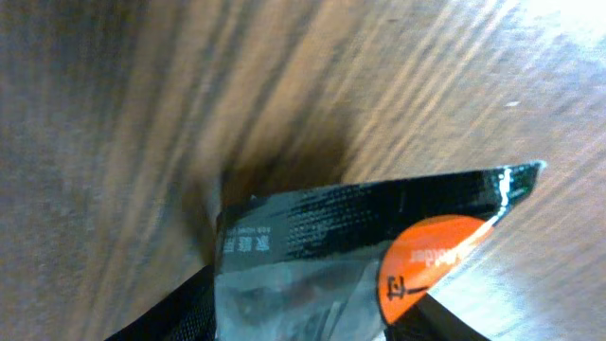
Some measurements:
Give an estimate of the distance between the black packet seen at (360, 256) and the surface at (43, 119). (in centimetres) A rough figure will do.
8 centimetres

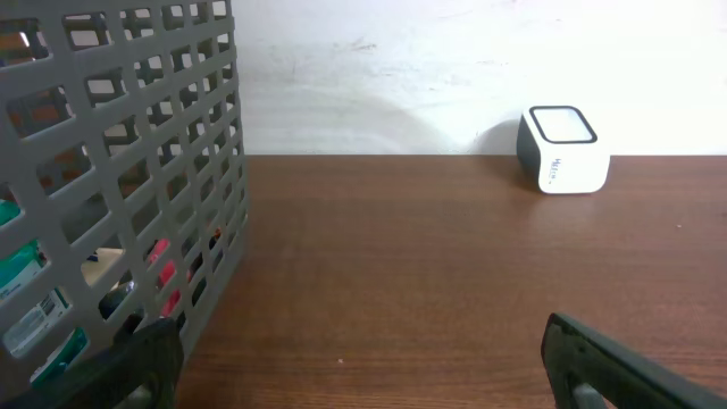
Give an estimate of the distance between the wall seen at (398, 68) and the surface at (588, 50). (in centimetres) A rough figure will do.
28 centimetres

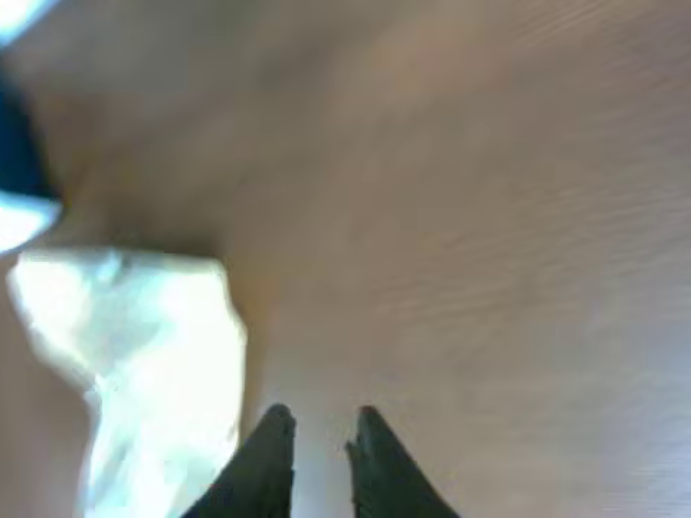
Give an estimate of the distance between the surface at (516, 69) and the surface at (271, 347). (in centimetres) A rough figure will do.
18 centimetres

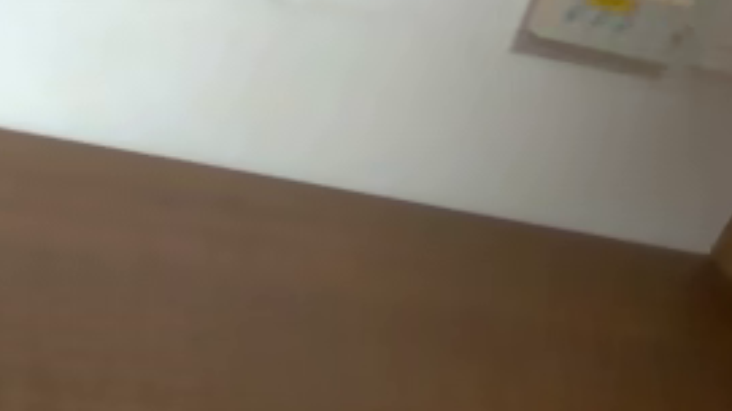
Give an estimate of the distance between the surface at (403, 144) and the surface at (168, 409). (in centimetres) A rough figure will do.
35 centimetres

